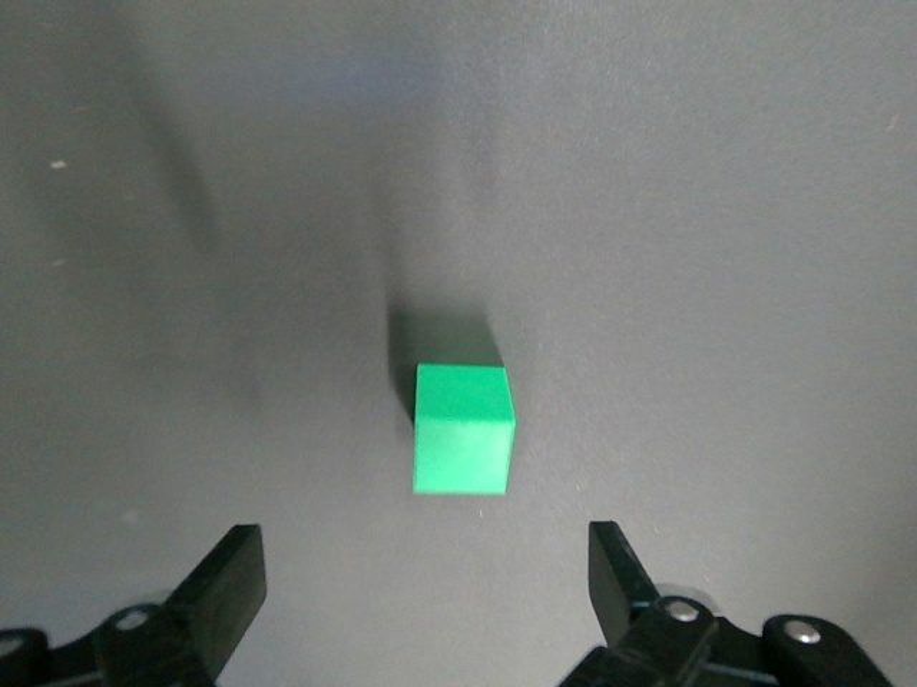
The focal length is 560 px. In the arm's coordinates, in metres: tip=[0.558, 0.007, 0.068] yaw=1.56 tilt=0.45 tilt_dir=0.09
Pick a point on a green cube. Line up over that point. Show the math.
Green cube: at (463, 411)
Going straight down, the gripper lands at: (427, 471)
Error right in the image: about 0.014 m
Error up in the image: about 0.021 m
Image right, in the arm's axes = (cos(yaw), sin(yaw)) = (cos(1.56), sin(1.56)) = (0.011, 1.000)
Image up, in the arm's axes = (-sin(yaw), cos(yaw)) = (-1.000, 0.011)
Move = error right * image right + error up * image up = 0.014 * (0.011, 1.000) + 0.021 * (-1.000, 0.011) = (-0.021, 0.014) m
Target = tip + move = (0.558, 0.007) + (-0.021, 0.014) = (0.537, 0.021) m
Distance to move = sqrt((-0.021)^2 + 0.014^2) = 0.025 m
Already lined up (within 0.02 m)? 0.025 >= 0.02, so no
